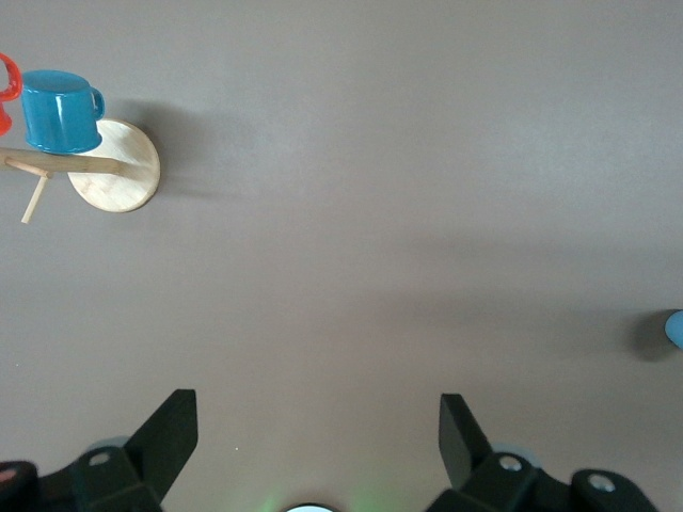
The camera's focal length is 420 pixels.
To grasp the blue cup, what opening width is needed? around 90 millimeters
Depth to the blue cup, please. around 435 millimeters
